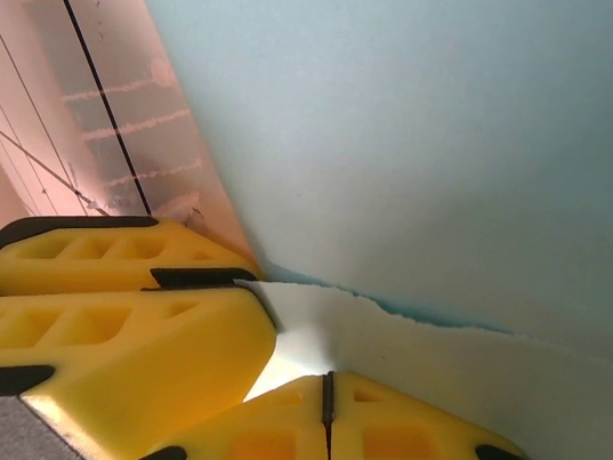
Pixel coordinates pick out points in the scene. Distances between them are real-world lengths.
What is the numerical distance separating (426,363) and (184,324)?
0.135 feet

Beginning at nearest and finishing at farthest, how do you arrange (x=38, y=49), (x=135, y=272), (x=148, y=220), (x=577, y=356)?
1. (x=577, y=356)
2. (x=135, y=272)
3. (x=148, y=220)
4. (x=38, y=49)

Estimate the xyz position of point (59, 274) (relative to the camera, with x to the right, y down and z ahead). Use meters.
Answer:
(-0.053, 0.010, 0.098)

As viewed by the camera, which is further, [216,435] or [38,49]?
[38,49]

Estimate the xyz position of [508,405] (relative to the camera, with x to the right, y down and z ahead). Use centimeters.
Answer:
(2.8, 2.4, 6.1)

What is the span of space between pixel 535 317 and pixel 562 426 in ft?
0.055

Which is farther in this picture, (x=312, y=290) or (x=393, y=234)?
(x=312, y=290)

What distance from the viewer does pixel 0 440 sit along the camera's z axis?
0.069 metres

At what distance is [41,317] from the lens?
8.5 centimetres

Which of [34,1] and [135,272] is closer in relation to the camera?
[135,272]

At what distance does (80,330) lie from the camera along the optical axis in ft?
0.270

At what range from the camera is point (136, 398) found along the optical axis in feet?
0.242

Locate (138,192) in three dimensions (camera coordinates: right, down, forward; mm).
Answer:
(-52, -12, 142)

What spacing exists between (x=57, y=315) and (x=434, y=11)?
3.19 inches

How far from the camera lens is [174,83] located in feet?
0.292

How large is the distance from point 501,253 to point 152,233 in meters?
0.086

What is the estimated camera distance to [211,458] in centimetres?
6.2

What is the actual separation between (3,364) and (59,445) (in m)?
0.016

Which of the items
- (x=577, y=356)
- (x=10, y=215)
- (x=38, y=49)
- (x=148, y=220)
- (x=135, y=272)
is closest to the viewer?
(x=577, y=356)

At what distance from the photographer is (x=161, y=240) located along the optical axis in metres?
0.109

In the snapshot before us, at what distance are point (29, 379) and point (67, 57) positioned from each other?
0.100 m

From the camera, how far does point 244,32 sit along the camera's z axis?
6.5cm

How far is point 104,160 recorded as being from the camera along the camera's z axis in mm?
155
